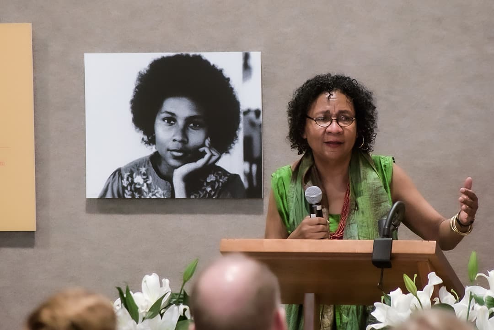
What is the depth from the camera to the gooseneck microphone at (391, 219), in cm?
670.5
